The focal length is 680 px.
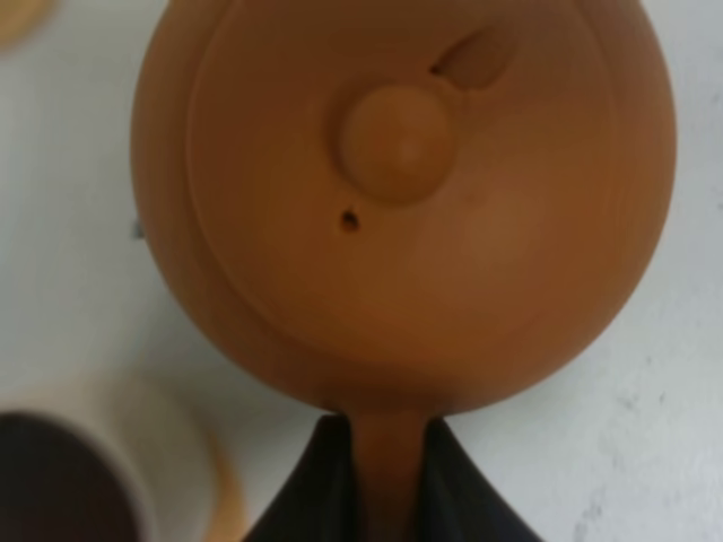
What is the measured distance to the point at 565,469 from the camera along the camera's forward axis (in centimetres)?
17.2

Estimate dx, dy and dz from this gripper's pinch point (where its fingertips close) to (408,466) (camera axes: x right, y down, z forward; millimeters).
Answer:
(3, -2, -23)

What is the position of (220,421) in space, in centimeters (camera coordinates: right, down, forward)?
(-3.8, 3.8, 17.8)

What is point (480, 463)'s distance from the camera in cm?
17.4

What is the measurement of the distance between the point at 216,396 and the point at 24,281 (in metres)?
0.059

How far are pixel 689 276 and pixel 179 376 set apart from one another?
13.0 cm

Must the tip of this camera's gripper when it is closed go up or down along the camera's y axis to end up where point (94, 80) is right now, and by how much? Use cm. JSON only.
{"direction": "up", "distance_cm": 7.9}

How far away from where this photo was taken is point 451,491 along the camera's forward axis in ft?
0.306

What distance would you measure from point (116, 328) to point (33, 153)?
0.050 m

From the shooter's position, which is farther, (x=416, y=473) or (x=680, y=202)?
(x=680, y=202)

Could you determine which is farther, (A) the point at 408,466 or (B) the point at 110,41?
(B) the point at 110,41

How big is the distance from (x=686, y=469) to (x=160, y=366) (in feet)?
0.439

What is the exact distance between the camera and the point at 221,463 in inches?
6.96

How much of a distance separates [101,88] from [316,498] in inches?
5.08

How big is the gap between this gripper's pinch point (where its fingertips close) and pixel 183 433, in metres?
0.070

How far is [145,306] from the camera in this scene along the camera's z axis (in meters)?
0.179

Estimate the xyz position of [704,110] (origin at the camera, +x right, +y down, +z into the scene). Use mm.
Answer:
(80, -39, 165)

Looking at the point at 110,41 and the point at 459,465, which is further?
the point at 110,41

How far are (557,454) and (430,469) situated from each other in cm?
8.3

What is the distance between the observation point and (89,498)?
0.149 metres

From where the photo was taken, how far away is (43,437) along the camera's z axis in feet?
0.495

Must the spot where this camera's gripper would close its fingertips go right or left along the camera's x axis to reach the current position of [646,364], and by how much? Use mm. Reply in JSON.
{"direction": "right", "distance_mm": 65}

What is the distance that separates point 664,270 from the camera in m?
0.167

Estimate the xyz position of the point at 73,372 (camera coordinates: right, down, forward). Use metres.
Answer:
(-0.077, 0.025, 0.181)

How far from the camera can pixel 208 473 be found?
0.564 feet
